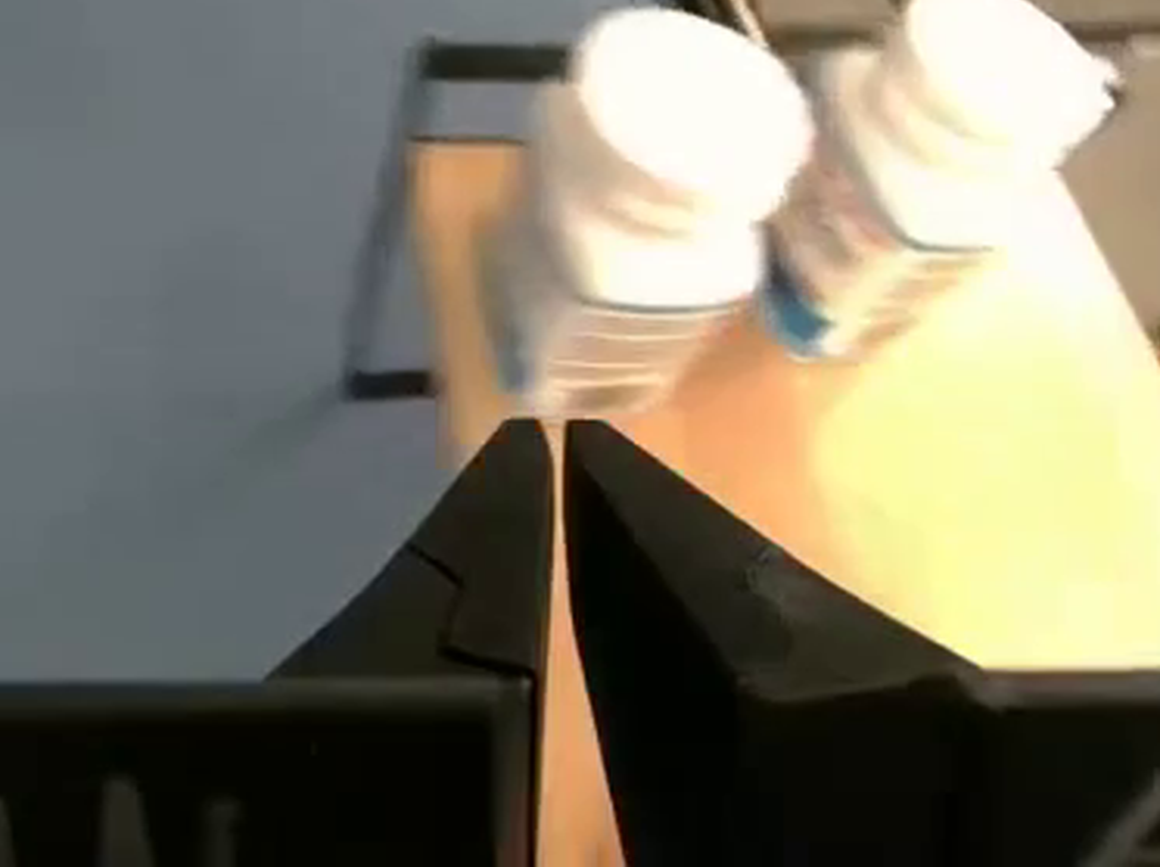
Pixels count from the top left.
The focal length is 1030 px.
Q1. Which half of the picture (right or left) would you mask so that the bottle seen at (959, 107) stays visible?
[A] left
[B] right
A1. [A]

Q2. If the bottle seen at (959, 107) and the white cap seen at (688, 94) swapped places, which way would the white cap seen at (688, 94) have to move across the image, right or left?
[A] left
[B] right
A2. [B]

